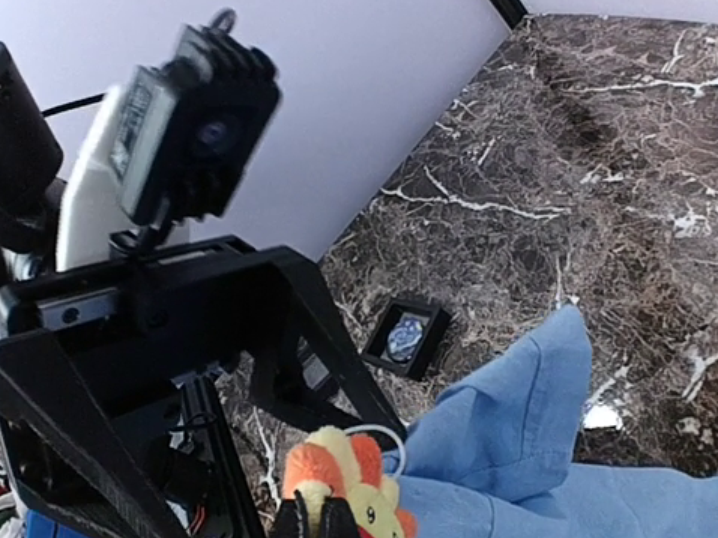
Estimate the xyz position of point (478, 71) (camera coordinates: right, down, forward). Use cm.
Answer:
(18.5, -29.7, 73.0)

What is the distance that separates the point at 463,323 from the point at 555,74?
12.94 inches

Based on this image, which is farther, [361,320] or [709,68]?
[361,320]

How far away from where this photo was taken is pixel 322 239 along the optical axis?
0.726 metres

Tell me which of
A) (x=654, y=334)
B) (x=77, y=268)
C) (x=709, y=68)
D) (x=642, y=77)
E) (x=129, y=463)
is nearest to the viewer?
(x=129, y=463)

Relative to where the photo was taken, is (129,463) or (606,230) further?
(606,230)

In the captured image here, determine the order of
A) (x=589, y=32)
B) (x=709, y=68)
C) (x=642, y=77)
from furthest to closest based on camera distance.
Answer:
(x=589, y=32)
(x=642, y=77)
(x=709, y=68)

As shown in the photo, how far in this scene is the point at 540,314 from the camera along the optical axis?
409mm

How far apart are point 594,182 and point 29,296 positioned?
0.450m

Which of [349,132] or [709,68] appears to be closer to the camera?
[709,68]

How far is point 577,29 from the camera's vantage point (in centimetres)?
57.1

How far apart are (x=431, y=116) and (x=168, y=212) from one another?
0.637 m

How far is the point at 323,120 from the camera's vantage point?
2.168 feet

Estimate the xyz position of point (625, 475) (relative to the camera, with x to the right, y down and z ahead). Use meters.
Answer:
(0.161, 0.122, 0.264)

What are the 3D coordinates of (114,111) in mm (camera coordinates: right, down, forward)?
(-68, -44, 129)

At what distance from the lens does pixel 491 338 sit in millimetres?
429

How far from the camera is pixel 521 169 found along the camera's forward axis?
1.695 ft

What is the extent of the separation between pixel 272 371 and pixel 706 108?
17.33 inches

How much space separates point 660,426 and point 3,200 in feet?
1.254

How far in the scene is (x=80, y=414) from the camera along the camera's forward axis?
0.111m

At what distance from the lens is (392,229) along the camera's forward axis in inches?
24.16

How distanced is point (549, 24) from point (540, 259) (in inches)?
15.01

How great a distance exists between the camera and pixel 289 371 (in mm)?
192
